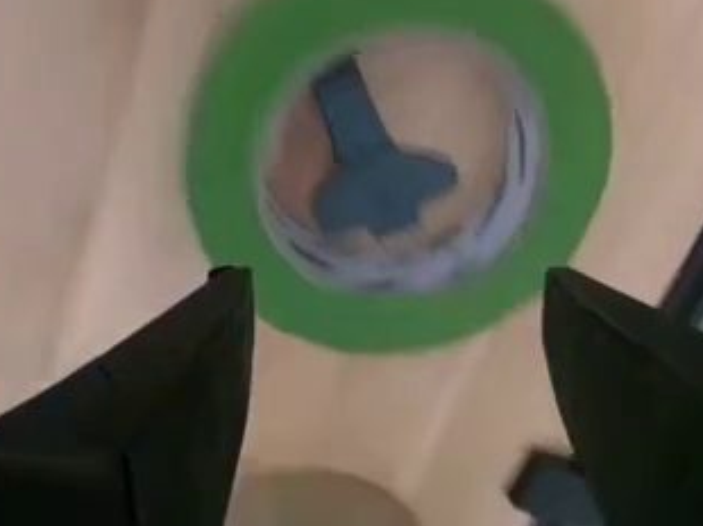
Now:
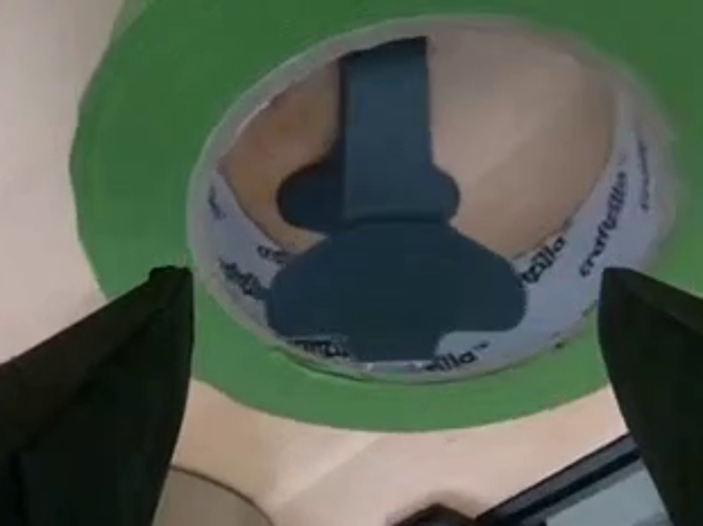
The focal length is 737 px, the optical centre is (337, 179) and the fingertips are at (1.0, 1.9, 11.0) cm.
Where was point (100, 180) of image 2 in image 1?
[207, 209]
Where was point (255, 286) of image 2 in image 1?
[319, 262]
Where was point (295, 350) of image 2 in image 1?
[361, 299]
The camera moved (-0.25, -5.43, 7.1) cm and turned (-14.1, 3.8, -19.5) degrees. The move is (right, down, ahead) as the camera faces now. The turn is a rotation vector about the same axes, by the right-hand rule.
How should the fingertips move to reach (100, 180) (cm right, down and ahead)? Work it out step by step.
Same point in image 1: (207, 209)
Lens distortion: small
Without the rotation = (207, 209) rotated by (14.1, -3.8, 19.5) degrees = (181, -28)
Parallax in y = -28 − 180 = -208 px
Pixels from centre = -28 − 179 = -207 px
Depth = (focal length × move down − pixels from centre × move ahead) ÷ parallax = (737 × (-5.43) − (-207) × 7.1) ÷ (-208) = (-4001.91 − (-1469.7)) ÷ (-208) = -2532.21 ÷ (-208) = 12.2 cm
Right of the camera = (x − centre x) × depth ÷ focal length = (100 − 337) × 12.2 ÷ 737 = -3.9 cm
Down from the camera = (y − centre y) × depth ÷ focal length = (180 − 179) × 12.2 ÷ 737 = 0.0 cm
From the fingertips = (right, down, depth) − fingertips = (-3.9, 0.0, 12.2) − (1.0, 1.9, 11.0) = (-4.9, -1.9, 1.2) cm
Would closing now pinch that exact spot? no
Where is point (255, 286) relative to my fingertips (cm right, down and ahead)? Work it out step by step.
Same point in image 1: (319, 262)
Lens distortion: small
Without the rotation = (319, 262) rotated by (14.1, -3.8, 19.5) degrees = (274, 64)
Parallax in y = 64 − 286 = -222 px
Pixels from centre = 64 − 179 = -115 px
Depth = (focal length × move down − pixels from centre × move ahead) ÷ parallax = (737 × (-5.43) − (-115) × 7.1) ÷ (-222) = (-4001.91 − (-816.5)) ÷ (-222) = -3185.41 ÷ (-222) = 14.3 cm
Right of the camera = (x − centre x) × depth ÷ focal length = (255 − 337) × 14.3 ÷ 737 = -1.6 cm
Down from the camera = (y − centre y) × depth ÷ focal length = (286 − 179) × 14.3 ÷ 737 = 2.1 cm
From the fingertips = (right, down, depth) − fingertips = (-1.6, 2.1, 14.3) − (1.0, 1.9, 11.0) = (-2.6, 0.2, 3.3) cm
Would closing now pinch that exact spot? no
